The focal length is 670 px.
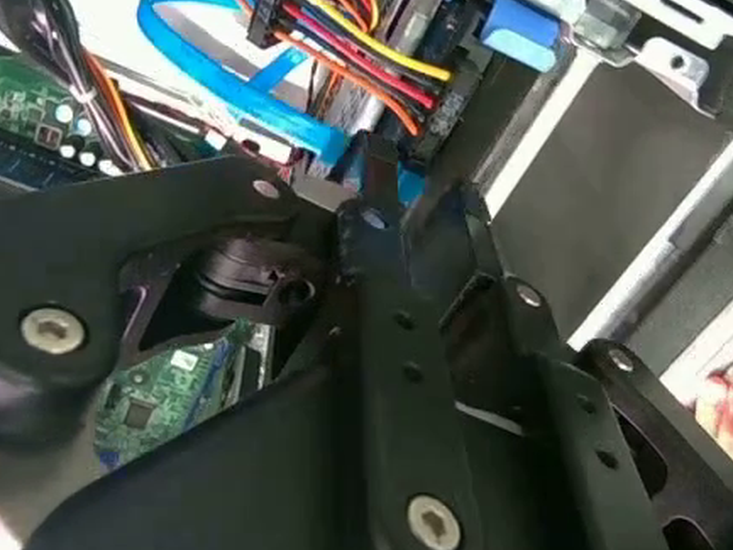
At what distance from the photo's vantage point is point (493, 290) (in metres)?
0.122

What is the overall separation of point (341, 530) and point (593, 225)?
0.186m

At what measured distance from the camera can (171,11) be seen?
29.3 centimetres

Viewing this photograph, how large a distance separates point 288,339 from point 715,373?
1.290 feet

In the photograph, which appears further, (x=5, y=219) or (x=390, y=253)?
(x=390, y=253)

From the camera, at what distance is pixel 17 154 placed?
0.981 feet

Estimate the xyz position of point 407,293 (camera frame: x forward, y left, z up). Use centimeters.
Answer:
(9.6, -0.6, -0.3)

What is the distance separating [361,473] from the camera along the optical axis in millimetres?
68

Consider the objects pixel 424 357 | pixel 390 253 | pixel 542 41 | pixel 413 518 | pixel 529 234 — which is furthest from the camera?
pixel 529 234

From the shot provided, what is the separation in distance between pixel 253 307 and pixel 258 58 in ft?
0.732

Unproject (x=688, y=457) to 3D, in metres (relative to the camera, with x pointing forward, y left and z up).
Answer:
(0.104, -0.049, -0.028)

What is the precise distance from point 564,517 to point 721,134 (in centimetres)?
12.7

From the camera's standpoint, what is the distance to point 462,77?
0.491ft

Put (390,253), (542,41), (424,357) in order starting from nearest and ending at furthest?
(424,357) < (390,253) < (542,41)

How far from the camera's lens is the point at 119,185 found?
0.093 meters

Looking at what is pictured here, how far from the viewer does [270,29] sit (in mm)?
157

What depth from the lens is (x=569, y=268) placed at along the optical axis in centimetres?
23.5

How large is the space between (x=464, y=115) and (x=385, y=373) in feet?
0.331

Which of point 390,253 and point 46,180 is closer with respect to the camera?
point 390,253

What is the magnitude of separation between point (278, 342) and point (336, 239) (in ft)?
0.069

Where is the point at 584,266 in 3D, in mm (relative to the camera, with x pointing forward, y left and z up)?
(224, -73, 3)

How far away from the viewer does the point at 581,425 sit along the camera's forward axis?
0.088m
